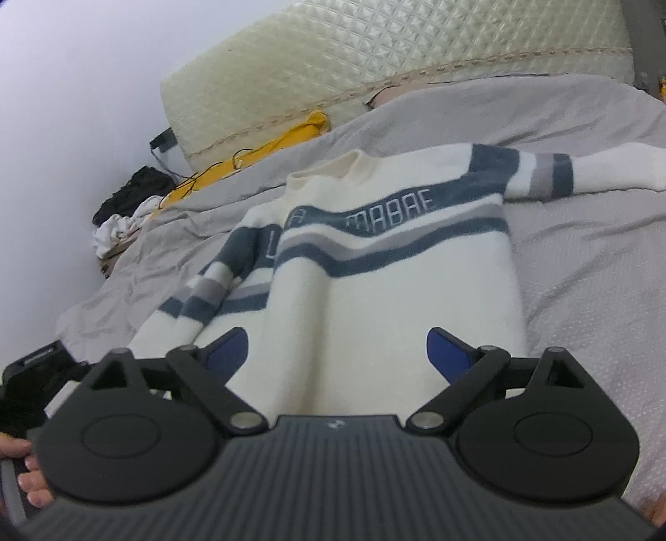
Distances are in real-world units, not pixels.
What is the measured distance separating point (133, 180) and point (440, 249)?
146.7cm

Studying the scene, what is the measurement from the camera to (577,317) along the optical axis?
8.12 inches

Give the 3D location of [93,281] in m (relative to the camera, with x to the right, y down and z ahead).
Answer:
(-1.112, 0.104, 1.042)

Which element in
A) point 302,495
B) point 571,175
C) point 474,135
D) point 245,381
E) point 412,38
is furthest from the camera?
point 412,38

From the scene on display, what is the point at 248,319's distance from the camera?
374mm

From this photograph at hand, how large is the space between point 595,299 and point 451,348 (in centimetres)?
22.6

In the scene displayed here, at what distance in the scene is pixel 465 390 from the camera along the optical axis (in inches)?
2.59

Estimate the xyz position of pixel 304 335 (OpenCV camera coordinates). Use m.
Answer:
(-0.033, 0.075, 0.286)

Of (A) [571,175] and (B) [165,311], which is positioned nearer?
(A) [571,175]

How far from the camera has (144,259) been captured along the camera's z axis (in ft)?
2.32

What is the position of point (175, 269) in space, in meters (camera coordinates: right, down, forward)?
(-0.371, 0.025, 0.618)

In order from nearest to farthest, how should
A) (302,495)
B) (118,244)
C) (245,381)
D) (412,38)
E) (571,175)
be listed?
(302,495) < (245,381) < (571,175) < (412,38) < (118,244)

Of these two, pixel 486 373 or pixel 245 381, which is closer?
pixel 486 373

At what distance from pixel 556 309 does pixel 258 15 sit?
3.942 ft

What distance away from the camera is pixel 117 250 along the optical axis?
101.8 cm

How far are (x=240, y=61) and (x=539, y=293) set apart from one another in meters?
1.11

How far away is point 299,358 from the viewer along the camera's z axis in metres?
0.27

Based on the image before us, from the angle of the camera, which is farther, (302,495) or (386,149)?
(386,149)

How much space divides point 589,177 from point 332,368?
45.7cm

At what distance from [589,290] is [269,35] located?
3.634ft

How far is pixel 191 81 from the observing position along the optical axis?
0.93 m

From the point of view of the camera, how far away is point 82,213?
3.351ft

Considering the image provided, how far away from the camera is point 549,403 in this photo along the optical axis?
52 millimetres
